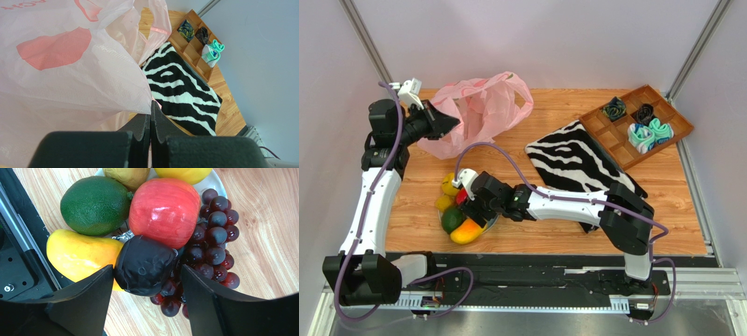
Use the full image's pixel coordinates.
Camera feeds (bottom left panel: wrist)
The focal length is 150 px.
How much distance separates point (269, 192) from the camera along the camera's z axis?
0.716 feet

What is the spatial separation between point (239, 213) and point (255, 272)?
0.304ft

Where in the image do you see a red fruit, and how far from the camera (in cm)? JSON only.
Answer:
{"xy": [165, 210], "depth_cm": 13.6}

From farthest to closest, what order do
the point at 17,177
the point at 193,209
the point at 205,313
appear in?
the point at 17,177, the point at 193,209, the point at 205,313

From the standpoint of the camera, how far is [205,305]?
8.1 cm

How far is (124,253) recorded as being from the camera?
135 mm

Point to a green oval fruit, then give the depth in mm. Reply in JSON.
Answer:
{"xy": [95, 204], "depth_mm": 151}

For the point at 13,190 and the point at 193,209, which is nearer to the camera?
the point at 193,209

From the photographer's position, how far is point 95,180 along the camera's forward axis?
0.155 m

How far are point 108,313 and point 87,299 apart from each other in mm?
168

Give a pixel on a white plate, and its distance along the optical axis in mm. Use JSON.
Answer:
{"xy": [215, 183], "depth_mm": 208}

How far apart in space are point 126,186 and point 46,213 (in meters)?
0.137

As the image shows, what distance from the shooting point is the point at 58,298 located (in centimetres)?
7.0

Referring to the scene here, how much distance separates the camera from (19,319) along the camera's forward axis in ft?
0.145

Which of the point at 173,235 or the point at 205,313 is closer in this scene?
the point at 205,313

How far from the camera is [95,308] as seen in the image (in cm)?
9.5

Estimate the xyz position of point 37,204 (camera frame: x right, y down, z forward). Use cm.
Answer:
(-16.4, -7.0, 22.3)

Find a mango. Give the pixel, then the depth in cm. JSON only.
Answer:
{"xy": [80, 257], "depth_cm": 16.0}

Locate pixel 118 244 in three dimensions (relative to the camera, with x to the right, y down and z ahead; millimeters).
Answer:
(-34, -8, 175)

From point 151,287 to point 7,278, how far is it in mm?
228

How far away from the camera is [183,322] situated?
232mm
